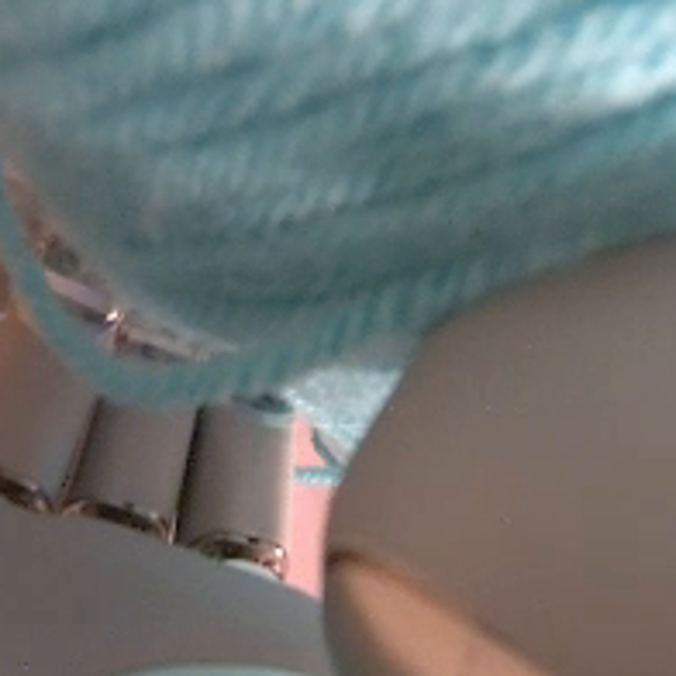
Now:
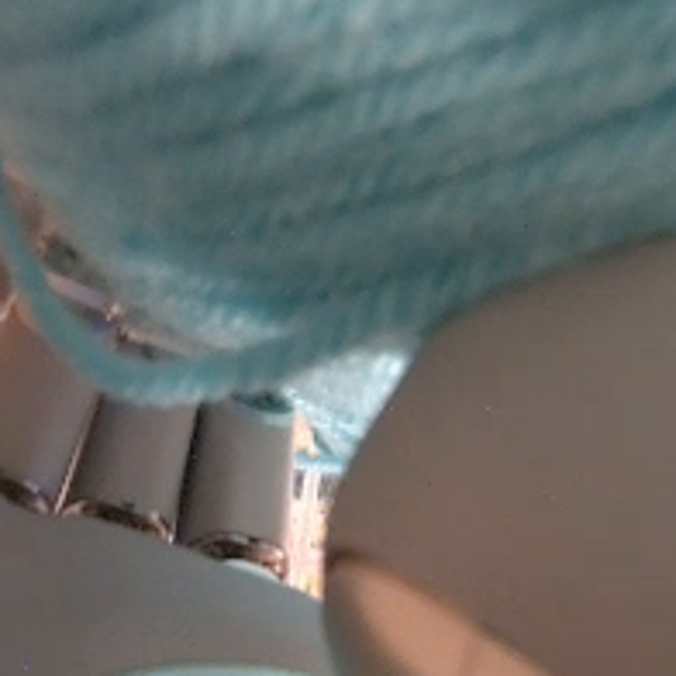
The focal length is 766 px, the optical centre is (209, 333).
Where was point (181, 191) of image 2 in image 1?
moved
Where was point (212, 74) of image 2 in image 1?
moved
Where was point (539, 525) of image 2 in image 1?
moved
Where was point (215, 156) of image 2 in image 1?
moved
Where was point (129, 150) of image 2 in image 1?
moved
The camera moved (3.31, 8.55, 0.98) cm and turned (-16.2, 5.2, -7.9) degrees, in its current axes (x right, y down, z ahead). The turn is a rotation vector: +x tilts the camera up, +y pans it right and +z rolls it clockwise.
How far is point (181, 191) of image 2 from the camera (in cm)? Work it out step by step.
Same point in image 1: it moved, so can't triangulate
Depth ≈ 7.3 cm
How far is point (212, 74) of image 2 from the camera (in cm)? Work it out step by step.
Same point in image 1: it moved, so can't triangulate
Depth ≈ 6.6 cm
